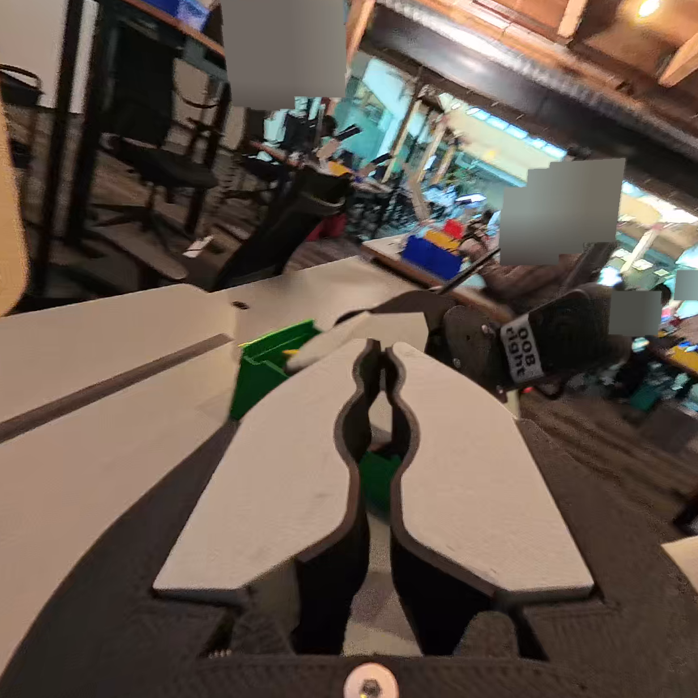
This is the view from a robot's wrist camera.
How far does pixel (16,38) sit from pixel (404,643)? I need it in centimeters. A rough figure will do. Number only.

607

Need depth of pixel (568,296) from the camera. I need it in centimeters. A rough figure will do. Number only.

24

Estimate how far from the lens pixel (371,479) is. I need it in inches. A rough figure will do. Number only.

21

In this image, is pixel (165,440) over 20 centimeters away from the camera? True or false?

True

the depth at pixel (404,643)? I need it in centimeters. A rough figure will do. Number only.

40

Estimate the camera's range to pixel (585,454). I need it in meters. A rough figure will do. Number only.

2.96

